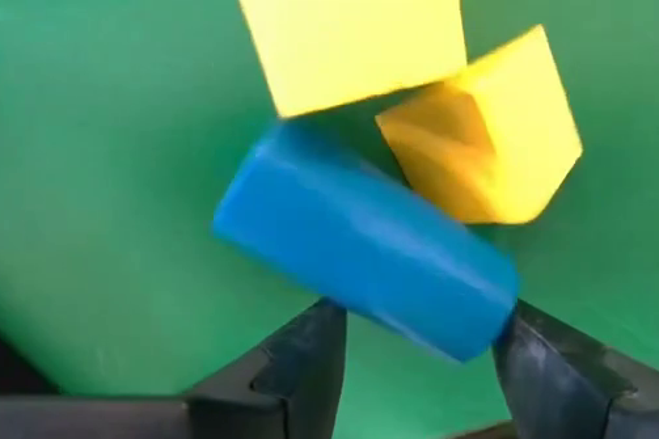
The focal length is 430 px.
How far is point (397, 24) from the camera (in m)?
0.06
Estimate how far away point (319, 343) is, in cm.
7.5
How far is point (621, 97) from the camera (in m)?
0.10
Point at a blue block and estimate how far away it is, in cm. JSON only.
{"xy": [368, 258], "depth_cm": 8.1}
